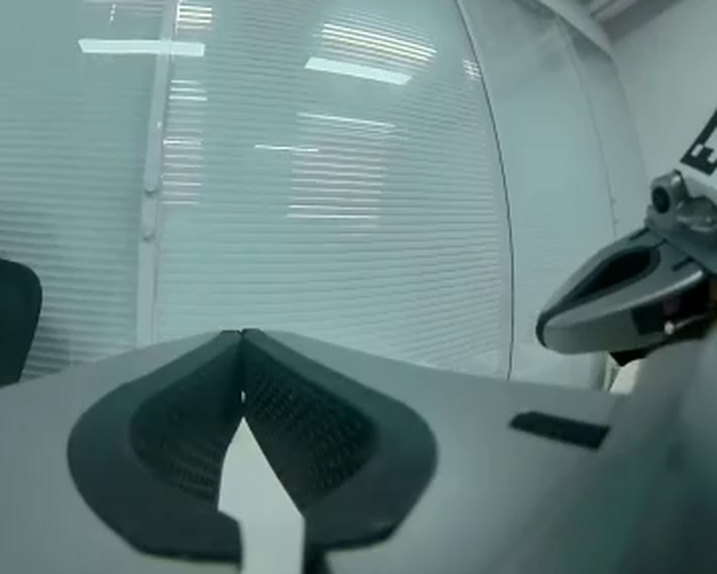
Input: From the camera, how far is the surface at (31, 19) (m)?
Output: 0.252 meters.
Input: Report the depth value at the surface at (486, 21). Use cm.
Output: 109.7 centimeters.
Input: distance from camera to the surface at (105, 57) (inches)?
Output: 15.7 inches.
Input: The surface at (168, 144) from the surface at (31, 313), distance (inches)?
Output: 17.8 inches.
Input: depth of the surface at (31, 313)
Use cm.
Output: 31.5 centimeters.
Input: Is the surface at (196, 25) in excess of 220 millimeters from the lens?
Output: Yes.
